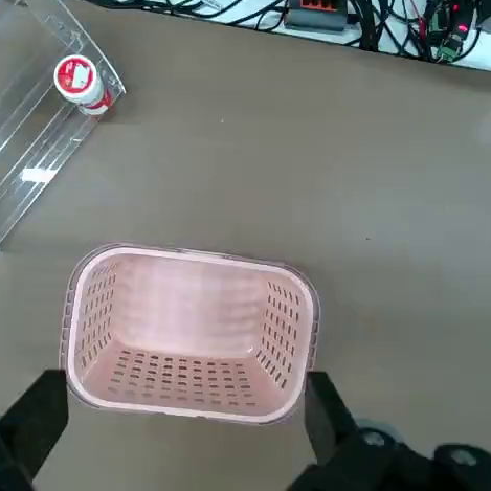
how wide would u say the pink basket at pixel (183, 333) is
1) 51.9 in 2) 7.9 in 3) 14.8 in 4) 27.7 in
2) 7.9 in
